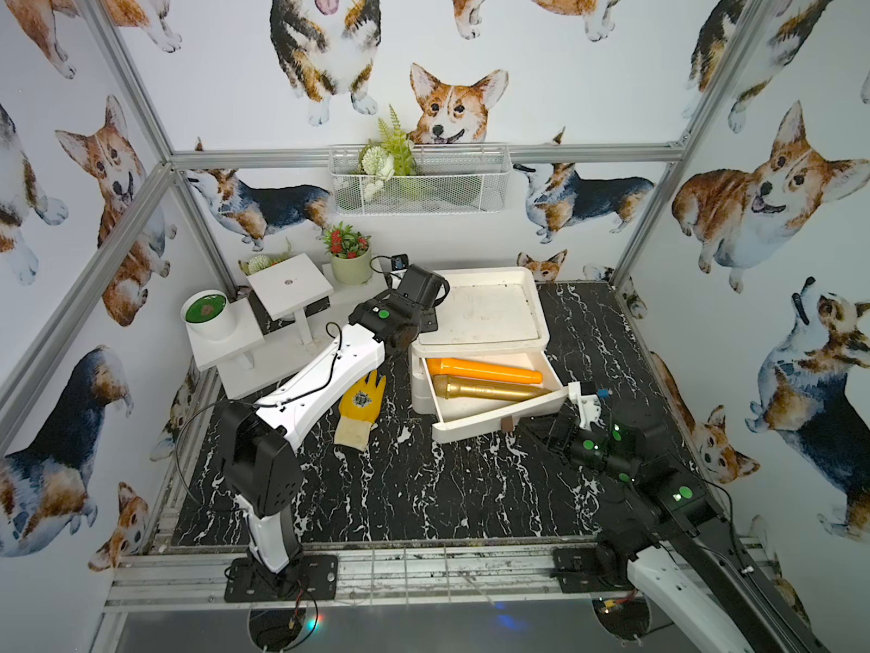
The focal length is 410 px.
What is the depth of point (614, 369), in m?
1.048
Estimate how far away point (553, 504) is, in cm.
83.7
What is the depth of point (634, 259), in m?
1.176
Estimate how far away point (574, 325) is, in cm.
114.3
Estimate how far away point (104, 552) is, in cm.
73.5
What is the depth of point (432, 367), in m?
0.811
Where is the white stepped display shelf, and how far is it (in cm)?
(241, 359), 100.5 cm
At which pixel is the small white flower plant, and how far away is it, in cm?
(257, 263), 106.9 cm
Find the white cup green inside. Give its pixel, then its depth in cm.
(210, 313), 86.9 cm
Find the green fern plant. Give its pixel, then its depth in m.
(393, 154), 0.824 m
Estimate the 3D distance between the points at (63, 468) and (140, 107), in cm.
69.7
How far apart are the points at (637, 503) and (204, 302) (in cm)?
88.5
